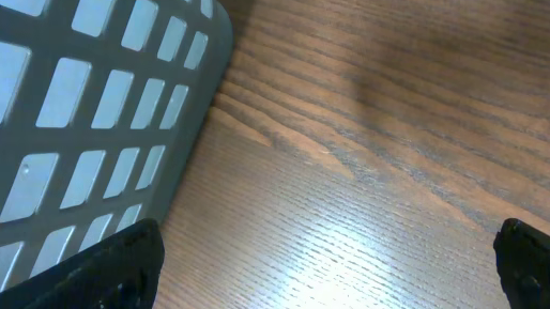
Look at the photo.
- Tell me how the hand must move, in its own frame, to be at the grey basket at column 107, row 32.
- 77 mm left, 45 mm up and 53 mm forward
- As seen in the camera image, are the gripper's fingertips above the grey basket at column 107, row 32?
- no
